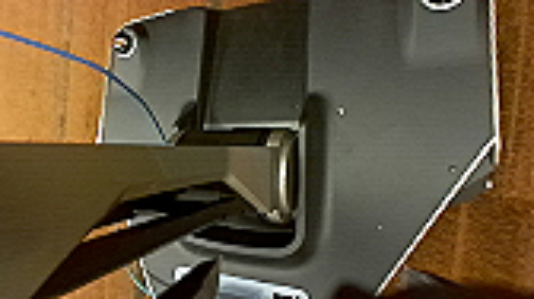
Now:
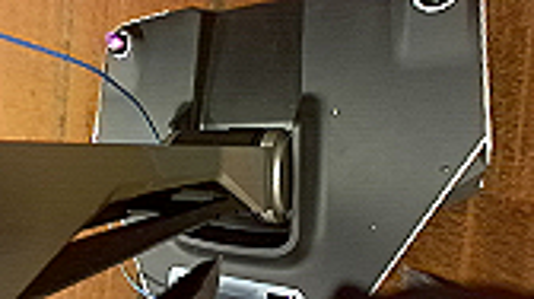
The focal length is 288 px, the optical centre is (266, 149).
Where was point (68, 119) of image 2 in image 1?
[68, 119]
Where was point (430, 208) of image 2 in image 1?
moved
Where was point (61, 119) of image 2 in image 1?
[62, 119]
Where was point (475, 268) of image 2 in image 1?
[467, 265]
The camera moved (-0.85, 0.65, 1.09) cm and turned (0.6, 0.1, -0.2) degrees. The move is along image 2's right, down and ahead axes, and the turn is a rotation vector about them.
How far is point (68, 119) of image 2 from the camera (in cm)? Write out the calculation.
Same point in image 1: (68, 119)
Lens distortion: small
With the camera's turn undone = (68, 119) rotated by (-0.6, -0.1, 0.2) degrees = (68, 121)
Parallax in y = 121 − 119 = 2 px, too small to triangulate
Depth ≈ 102.3 cm
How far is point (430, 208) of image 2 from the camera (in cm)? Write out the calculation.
Same point in image 1: it moved, so can't triangulate
Depth ≈ 34.2 cm
